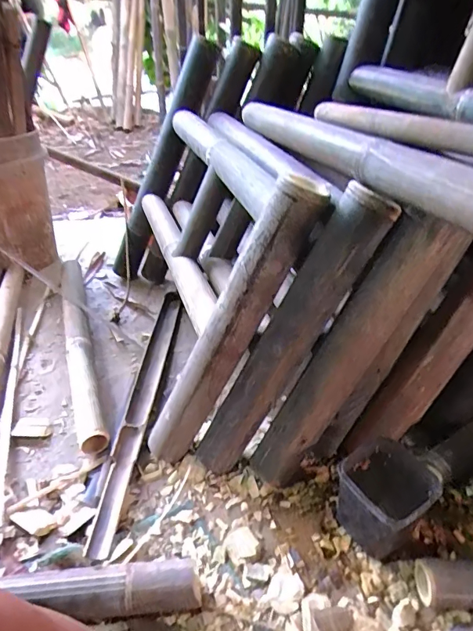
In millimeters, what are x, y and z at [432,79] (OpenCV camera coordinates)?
(360, -433, 808)

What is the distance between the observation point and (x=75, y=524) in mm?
655

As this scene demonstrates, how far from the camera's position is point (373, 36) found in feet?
3.00

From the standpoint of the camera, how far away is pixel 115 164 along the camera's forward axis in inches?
96.73

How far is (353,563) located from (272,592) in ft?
0.41

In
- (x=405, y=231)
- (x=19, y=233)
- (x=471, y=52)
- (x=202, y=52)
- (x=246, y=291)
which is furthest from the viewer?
(x=19, y=233)

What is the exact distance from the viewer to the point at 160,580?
0.55 meters

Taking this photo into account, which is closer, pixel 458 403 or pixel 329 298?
pixel 329 298

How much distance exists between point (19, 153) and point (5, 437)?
0.68 m

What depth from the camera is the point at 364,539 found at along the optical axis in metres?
0.64

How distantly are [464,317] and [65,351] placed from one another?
747 millimetres

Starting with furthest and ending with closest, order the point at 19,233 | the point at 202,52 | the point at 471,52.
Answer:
the point at 19,233, the point at 202,52, the point at 471,52

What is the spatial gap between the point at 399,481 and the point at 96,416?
19.95 inches

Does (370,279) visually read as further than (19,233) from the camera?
No

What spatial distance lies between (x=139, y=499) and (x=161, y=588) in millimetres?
168

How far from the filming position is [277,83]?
0.95 meters

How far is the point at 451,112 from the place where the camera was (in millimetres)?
723

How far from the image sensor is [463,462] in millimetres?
712

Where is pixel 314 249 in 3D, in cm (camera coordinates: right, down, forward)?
(10.3, -8.7, 58.1)

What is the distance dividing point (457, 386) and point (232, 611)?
0.50 meters

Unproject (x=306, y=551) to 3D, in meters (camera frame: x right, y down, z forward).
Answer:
(0.102, 0.344, 0.641)

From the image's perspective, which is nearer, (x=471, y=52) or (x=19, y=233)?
(x=471, y=52)

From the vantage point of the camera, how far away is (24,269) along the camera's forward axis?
1.11m
